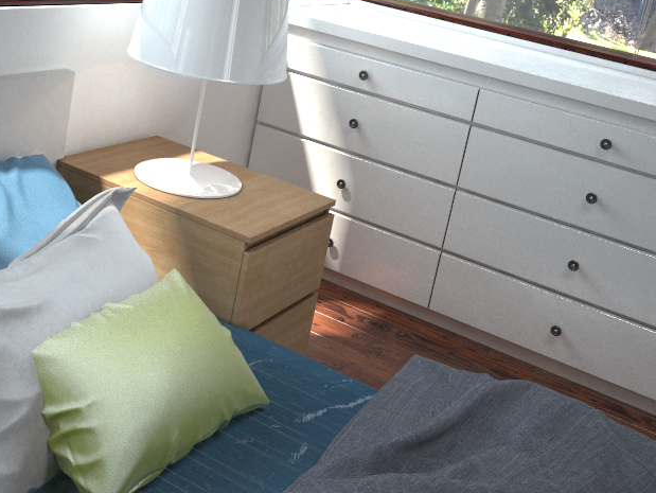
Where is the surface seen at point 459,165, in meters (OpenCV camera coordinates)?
(0.41, -0.25, 2.91)

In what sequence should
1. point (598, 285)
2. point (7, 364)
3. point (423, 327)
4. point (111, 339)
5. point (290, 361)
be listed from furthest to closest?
point (423, 327) → point (598, 285) → point (290, 361) → point (111, 339) → point (7, 364)

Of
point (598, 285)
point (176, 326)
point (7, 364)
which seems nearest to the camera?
point (7, 364)

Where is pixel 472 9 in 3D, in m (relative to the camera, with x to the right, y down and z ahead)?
(0.56, -0.90, 3.49)

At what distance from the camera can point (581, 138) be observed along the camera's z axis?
2721 mm

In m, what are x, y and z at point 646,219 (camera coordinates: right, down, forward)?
(0.90, -0.08, 2.70)

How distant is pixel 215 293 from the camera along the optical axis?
218cm

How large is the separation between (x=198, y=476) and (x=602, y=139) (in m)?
1.61

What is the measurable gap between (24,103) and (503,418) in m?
1.27

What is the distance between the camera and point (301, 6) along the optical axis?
3.22 metres

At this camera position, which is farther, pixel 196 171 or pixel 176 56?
pixel 196 171

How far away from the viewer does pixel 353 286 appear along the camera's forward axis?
10.6 ft

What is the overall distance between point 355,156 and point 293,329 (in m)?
0.81

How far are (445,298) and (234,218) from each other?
3.52 ft

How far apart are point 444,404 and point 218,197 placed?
0.78m

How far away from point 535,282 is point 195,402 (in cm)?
154

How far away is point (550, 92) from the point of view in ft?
8.95

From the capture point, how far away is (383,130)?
3001mm

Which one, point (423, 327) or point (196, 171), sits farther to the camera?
point (423, 327)

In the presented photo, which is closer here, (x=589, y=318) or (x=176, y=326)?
(x=176, y=326)

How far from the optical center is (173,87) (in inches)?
107

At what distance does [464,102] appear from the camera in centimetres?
285

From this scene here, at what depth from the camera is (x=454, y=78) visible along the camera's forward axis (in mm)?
2868
